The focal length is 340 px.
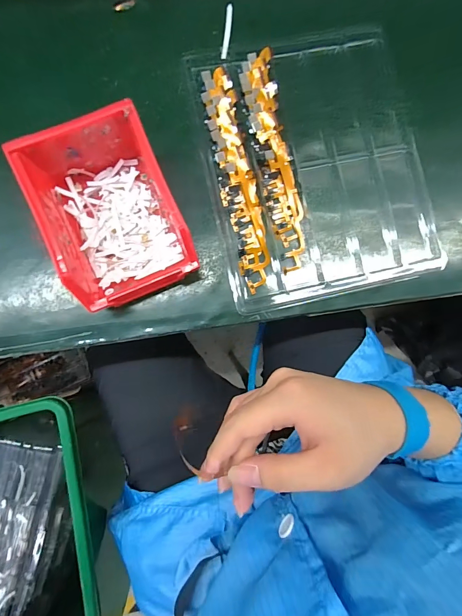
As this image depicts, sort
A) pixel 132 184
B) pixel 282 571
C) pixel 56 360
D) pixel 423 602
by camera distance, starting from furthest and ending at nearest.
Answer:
pixel 56 360, pixel 132 184, pixel 282 571, pixel 423 602

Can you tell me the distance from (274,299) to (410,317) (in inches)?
32.58

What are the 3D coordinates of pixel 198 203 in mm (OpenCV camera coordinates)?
(-33, -107, 340)

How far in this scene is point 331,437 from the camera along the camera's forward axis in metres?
0.19

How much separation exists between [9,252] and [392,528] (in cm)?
39.2

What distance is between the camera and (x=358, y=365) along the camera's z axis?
0.47m

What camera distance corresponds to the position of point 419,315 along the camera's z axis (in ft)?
3.19

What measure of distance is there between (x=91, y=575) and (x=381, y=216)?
56.8 cm

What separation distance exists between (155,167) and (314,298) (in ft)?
0.62

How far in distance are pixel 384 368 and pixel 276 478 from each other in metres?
0.35

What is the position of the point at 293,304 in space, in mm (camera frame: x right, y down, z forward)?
(63, -3, 339)

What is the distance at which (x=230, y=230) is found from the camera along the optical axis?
0.34 metres

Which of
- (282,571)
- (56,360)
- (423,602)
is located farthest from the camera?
(56,360)

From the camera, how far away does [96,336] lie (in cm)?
32.5

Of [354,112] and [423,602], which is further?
[354,112]

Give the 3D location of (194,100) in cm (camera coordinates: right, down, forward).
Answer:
(-3.7, -21.3, 34.4)

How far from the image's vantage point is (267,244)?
0.34m

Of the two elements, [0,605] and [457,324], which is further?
[457,324]

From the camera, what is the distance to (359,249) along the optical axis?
347 mm

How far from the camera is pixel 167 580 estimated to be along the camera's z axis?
14.64 inches

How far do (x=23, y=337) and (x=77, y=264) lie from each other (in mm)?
90

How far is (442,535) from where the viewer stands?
0.683ft

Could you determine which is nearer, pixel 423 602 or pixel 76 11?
pixel 423 602
